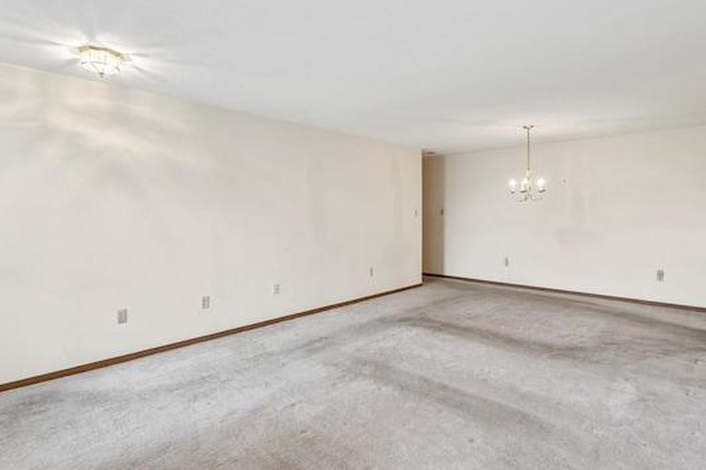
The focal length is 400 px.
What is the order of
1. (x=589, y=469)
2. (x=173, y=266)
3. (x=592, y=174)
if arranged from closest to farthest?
(x=589, y=469) < (x=173, y=266) < (x=592, y=174)

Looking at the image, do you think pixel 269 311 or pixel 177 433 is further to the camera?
pixel 269 311

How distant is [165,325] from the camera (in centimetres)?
391

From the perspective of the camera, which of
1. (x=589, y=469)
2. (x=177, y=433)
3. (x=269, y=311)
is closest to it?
(x=589, y=469)

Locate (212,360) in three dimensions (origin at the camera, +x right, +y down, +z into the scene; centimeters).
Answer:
(-124, 110, 363)

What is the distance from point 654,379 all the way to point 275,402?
2.87m

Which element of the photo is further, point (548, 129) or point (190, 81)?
point (548, 129)

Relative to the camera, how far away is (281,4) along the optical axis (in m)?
2.09

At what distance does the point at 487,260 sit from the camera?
7.11 metres

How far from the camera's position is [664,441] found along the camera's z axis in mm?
2256

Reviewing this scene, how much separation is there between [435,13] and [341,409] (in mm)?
2510

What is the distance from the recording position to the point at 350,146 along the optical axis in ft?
18.3

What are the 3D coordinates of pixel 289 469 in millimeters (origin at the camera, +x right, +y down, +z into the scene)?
(-323, 1195, 2116)

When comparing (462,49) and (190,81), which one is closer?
(462,49)

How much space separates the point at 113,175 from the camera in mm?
3523

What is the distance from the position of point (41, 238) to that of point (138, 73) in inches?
58.5

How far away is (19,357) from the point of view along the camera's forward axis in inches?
124

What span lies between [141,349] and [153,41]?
2.64 metres

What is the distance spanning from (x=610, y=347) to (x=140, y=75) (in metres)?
4.80

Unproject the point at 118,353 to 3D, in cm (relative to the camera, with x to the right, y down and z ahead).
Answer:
(-204, 103, 362)

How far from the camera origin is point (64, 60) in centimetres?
289

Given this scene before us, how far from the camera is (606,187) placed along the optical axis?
223 inches

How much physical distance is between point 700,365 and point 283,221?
166 inches
